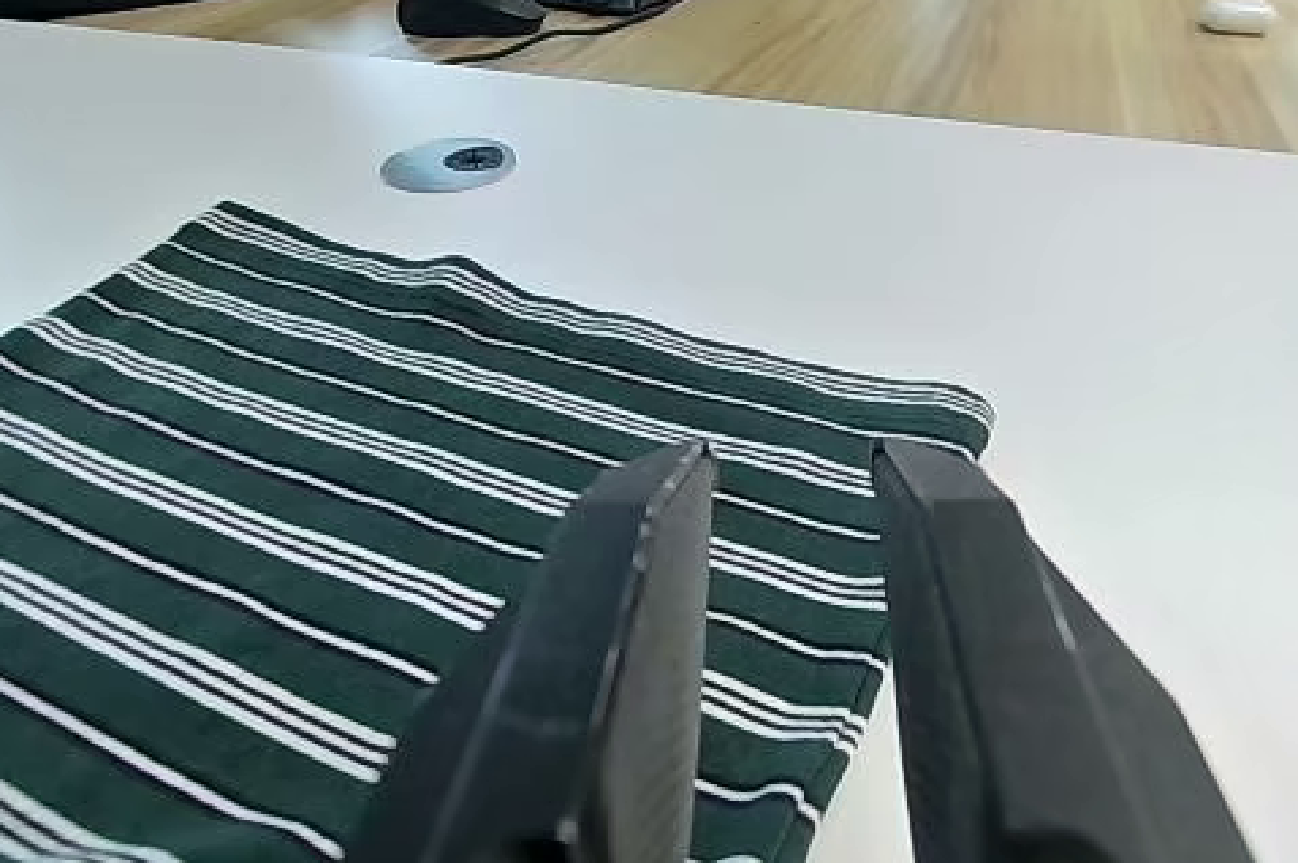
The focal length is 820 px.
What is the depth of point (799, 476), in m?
0.23
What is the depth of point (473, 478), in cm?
22.9
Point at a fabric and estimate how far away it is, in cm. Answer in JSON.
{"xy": [226, 503], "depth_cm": 22.0}
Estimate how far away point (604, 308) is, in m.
0.29
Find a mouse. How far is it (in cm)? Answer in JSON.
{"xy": [443, 4], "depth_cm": 54.9}
